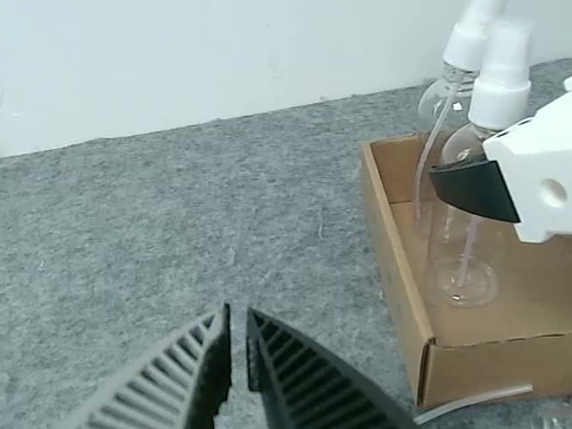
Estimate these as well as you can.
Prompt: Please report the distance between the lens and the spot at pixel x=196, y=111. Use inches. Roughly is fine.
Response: The spot at pixel x=196, y=111 sits about 20 inches away.

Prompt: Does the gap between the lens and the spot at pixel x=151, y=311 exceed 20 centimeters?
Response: Yep

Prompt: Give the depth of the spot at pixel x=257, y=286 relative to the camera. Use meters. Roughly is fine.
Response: Maybe 0.35 meters.

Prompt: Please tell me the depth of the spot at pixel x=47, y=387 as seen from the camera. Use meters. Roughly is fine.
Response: Around 0.30 meters.

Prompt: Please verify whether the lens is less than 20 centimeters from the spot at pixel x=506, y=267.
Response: Nope

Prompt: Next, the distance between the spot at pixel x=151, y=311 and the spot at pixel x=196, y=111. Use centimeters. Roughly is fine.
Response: I'd say 24 centimeters.

